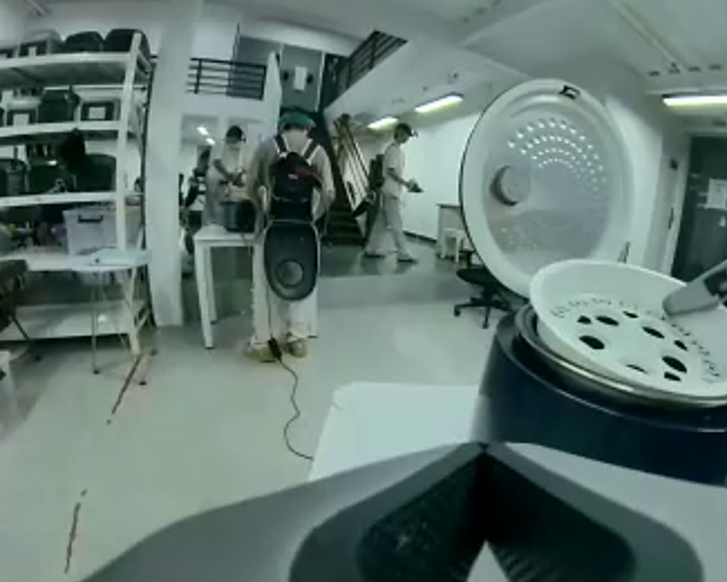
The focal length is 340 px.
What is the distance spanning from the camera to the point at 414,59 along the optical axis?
152.71 inches

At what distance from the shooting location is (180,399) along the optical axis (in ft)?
5.950

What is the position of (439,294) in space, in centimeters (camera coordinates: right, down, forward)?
(80.9, 4.0, 361.0)

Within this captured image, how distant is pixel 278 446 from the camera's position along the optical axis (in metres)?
1.495

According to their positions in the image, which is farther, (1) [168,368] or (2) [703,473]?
(1) [168,368]

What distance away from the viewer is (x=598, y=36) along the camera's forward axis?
214.1 cm

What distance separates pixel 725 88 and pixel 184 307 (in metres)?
5.373

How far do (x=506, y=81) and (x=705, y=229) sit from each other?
144.29 inches

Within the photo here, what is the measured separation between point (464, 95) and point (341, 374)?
4.189 meters

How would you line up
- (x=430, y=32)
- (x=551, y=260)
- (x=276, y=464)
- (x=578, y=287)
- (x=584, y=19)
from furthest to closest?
(x=430, y=32) > (x=584, y=19) > (x=276, y=464) > (x=551, y=260) > (x=578, y=287)

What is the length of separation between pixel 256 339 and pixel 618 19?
376.9 cm

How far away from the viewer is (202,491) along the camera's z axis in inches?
48.42

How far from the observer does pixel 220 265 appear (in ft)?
9.933

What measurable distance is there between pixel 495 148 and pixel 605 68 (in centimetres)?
368.3

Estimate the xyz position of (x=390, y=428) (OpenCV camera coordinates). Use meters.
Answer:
(0.032, 0.202, 0.486)

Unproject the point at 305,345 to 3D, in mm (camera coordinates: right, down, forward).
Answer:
(-402, 371, 2394)

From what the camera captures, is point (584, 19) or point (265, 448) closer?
point (265, 448)

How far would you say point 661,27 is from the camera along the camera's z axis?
162.1 cm

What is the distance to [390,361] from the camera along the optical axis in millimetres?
2264

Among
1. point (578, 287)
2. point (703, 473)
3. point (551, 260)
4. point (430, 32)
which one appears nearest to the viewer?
point (703, 473)

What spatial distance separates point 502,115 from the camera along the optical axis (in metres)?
0.307

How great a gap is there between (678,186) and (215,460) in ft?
19.157
